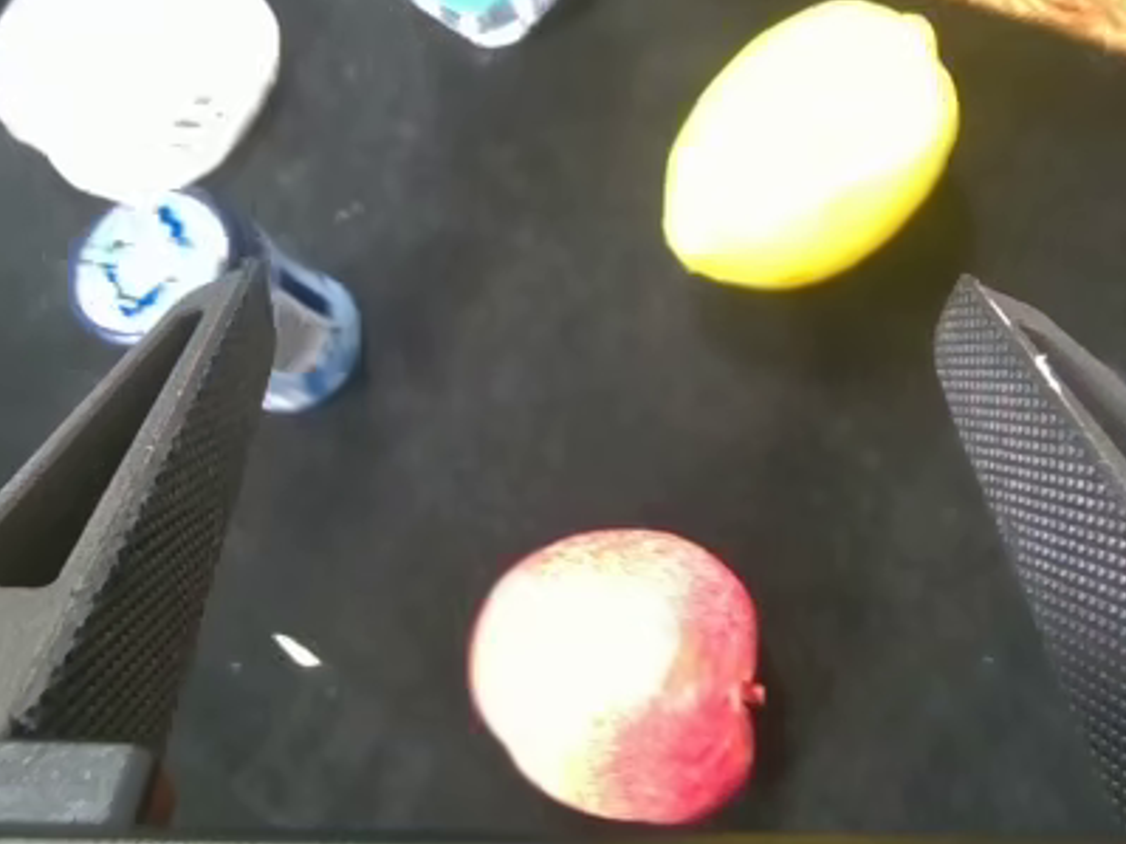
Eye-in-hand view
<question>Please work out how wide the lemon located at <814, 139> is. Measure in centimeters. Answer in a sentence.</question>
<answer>To fit around the lemon located at <814, 139>, the fingers should spread 8.5 centimeters.</answer>
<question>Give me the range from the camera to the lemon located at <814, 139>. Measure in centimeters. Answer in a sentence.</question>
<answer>The lemon located at <814, 139> lies at roughly 23.2 centimeters from the camera.</answer>
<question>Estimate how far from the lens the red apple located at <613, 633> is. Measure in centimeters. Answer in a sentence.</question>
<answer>From where the picture was taken, the red apple located at <613, 633> is about 20.3 centimeters away.</answer>
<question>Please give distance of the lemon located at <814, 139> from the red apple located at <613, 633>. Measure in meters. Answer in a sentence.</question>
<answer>The direct distance between the lemon located at <814, 139> and the red apple located at <613, 633> works out to 0.131 meters.</answer>
